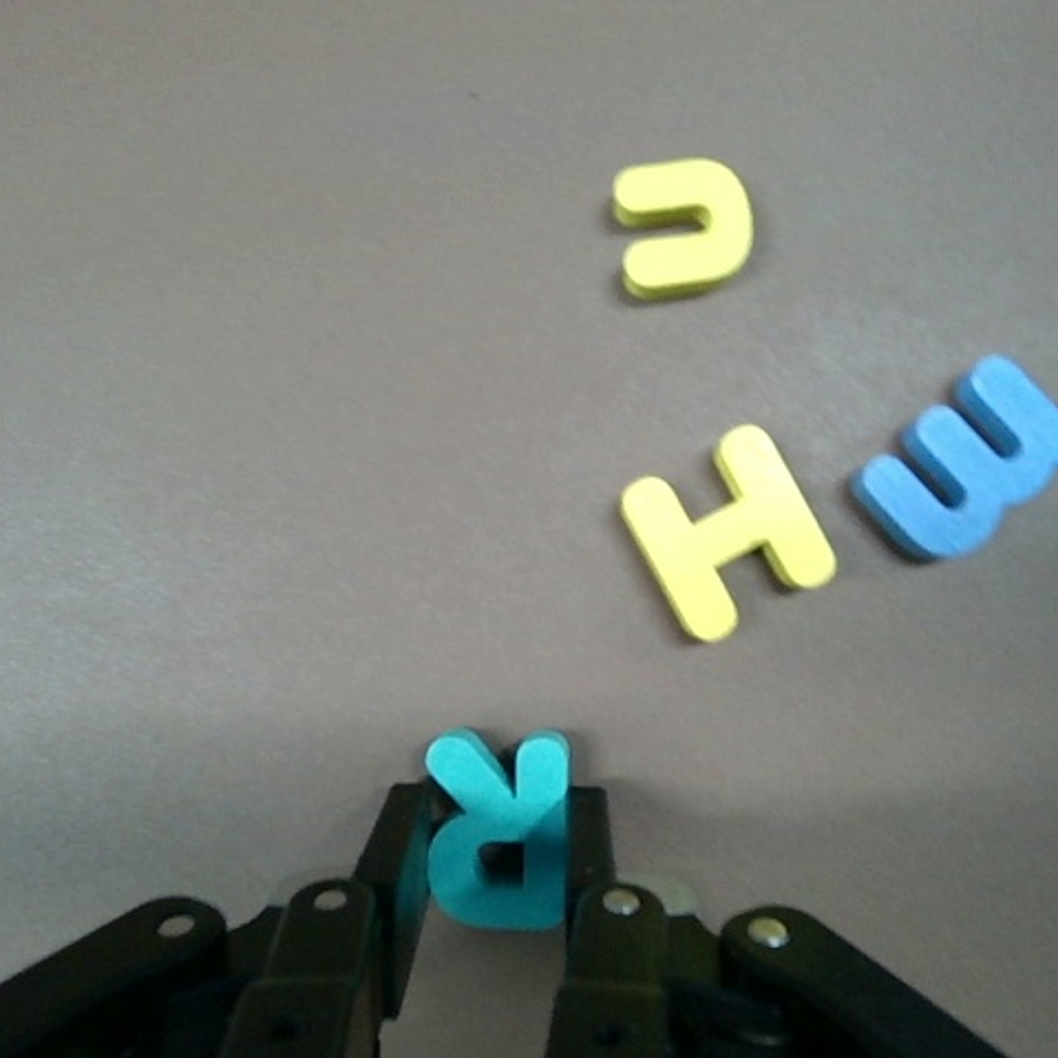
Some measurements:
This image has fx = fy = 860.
How long is it, the blue zigzag letter at pixel x=992, y=473 (cm)? Digits only.
Answer:
3.8
Confirm or deny: the blue zigzag letter at pixel x=992, y=473 is wider than 5 cm. Yes or no?
Answer:
no
